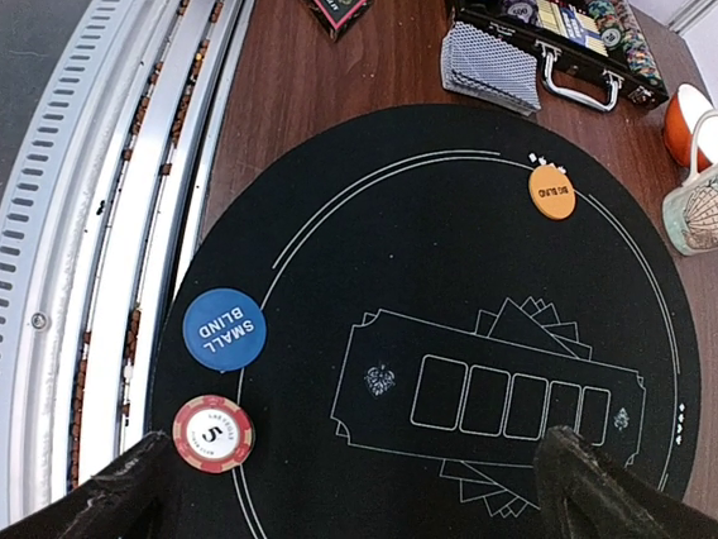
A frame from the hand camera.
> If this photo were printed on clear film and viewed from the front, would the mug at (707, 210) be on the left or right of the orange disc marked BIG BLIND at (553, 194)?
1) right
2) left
1) right
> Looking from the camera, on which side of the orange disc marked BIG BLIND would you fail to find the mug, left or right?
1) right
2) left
2) left
